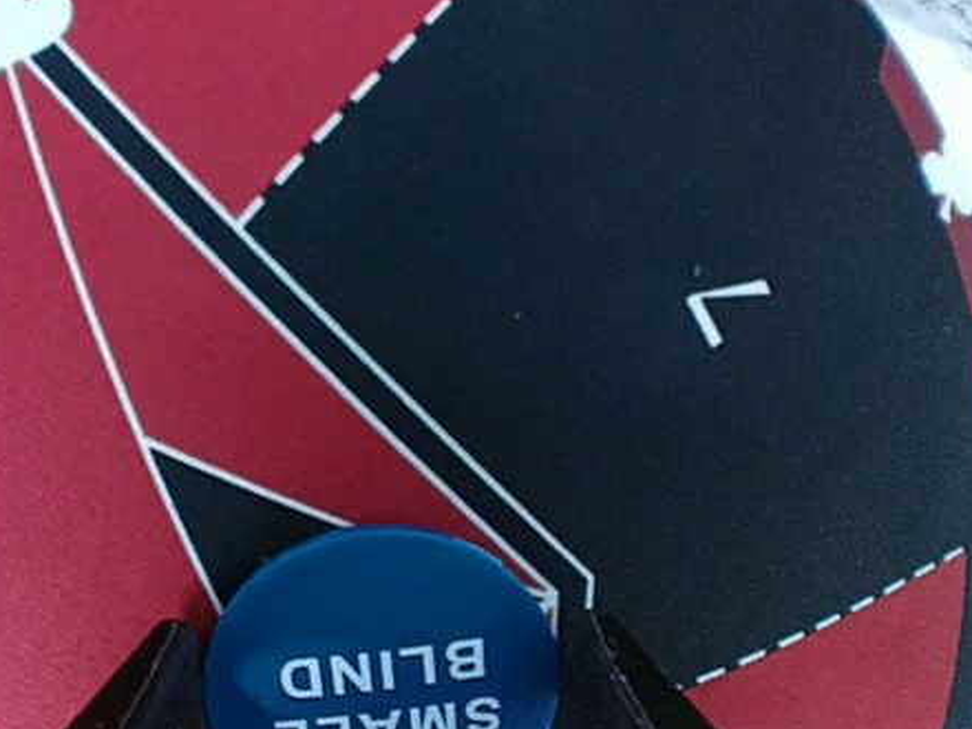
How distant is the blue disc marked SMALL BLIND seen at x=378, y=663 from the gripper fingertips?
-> 0.3 centimeters.
